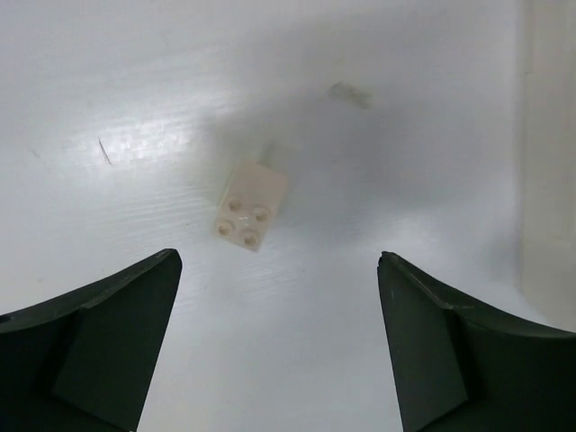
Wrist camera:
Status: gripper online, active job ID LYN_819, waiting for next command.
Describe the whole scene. A small pale block with round studs sits on a white, slightly marked surface. Two dark gripper fingers reach in from the bottom corners, and a pale raised edge runs along the right side. The picture is a little blurry, with soft shadows and a few scuffs on the surface.
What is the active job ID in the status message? The active job ID is LYN_819.
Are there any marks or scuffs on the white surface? Yes, there are a few marks on it.
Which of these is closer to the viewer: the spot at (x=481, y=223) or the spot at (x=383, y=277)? Going with the spot at (x=383, y=277).
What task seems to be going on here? The gripper seems to be lining up to pick up a small toy brick.
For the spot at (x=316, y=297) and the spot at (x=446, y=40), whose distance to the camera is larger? My answer is the spot at (x=316, y=297).
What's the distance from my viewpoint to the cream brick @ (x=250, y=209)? Maybe 205 mm.
